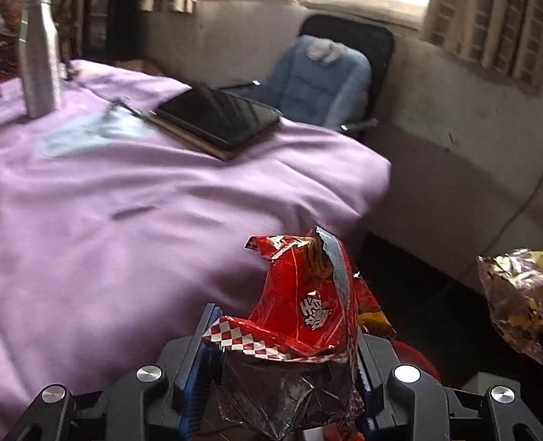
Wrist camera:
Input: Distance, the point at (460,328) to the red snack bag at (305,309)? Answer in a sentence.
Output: The estimated distance from the red snack bag at (305,309) to the point at (460,328) is 132.8 cm.
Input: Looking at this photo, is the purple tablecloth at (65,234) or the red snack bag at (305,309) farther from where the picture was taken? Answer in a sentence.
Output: Between the red snack bag at (305,309) and the purple tablecloth at (65,234), the one that lies farther from the camera is the purple tablecloth.
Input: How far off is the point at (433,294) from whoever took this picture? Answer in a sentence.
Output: In camera coordinates, the point at (433,294) has a depth of 117.9 cm.
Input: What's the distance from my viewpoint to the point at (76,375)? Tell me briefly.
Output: The point at (76,375) is at a depth of 13.5 cm.
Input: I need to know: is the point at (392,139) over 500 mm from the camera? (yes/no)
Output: yes
